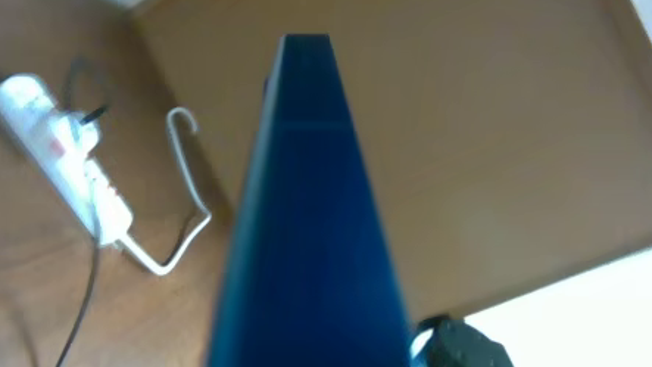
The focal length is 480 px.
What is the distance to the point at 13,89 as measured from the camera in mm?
505

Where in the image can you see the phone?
(309, 251)

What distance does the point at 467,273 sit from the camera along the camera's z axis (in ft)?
2.997

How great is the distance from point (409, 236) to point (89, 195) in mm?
589

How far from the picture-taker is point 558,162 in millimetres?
869

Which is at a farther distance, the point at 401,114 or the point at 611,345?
the point at 611,345

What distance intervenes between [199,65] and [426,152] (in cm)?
48.3

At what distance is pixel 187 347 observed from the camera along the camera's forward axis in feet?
2.019

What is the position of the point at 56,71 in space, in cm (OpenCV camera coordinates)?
(-36.3, -15.1, 63.4)

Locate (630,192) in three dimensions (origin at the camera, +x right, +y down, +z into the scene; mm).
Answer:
(535, 16, 855)

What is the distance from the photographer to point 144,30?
38.51 inches

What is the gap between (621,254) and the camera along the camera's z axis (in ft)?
2.845

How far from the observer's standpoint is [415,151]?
90.8 cm

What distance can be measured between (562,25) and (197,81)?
26.93 inches

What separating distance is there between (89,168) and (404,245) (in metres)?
0.587

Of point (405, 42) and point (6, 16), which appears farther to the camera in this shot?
point (405, 42)

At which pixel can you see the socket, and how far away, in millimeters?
[56, 130], 492 millimeters

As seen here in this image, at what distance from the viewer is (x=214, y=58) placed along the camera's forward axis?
963 millimetres

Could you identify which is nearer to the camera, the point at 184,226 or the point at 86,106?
the point at 86,106
